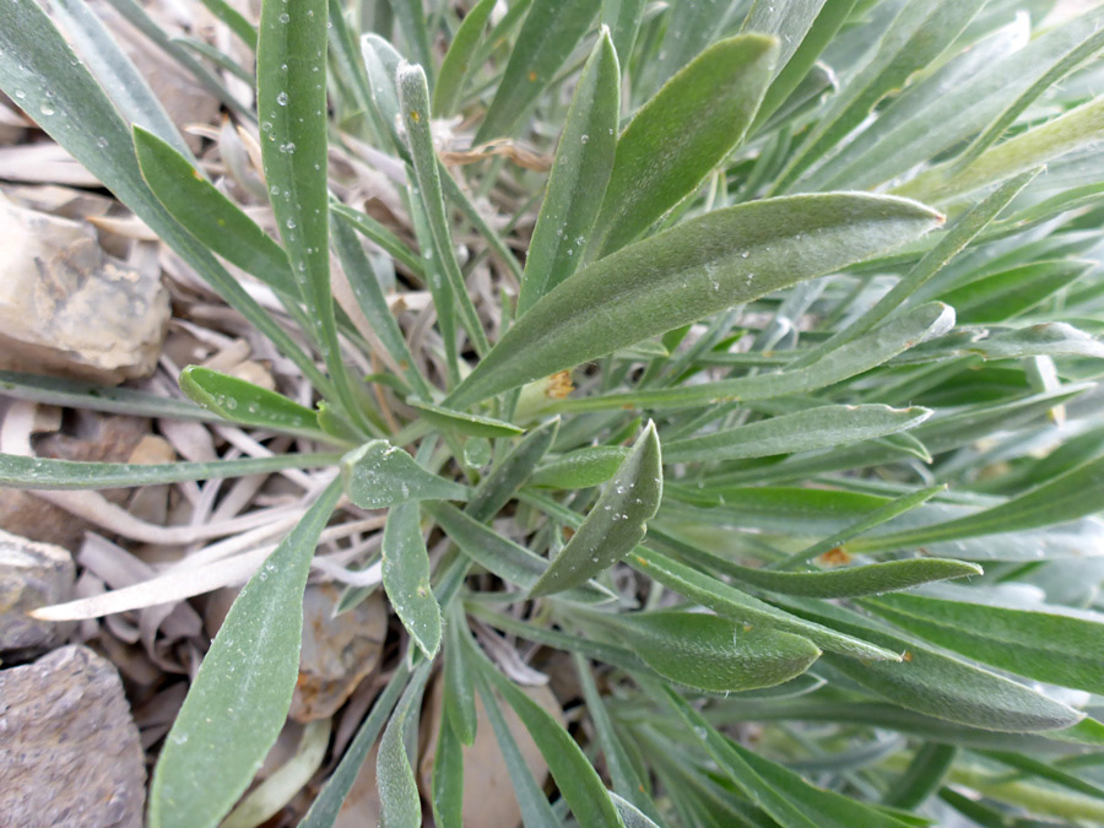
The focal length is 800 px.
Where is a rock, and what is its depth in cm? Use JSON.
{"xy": [335, 650], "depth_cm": 14.1}
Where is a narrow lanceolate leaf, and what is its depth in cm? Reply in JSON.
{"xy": [692, 277], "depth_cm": 8.6}
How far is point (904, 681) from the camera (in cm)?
10.7
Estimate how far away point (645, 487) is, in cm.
8.3
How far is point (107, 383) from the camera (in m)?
0.137
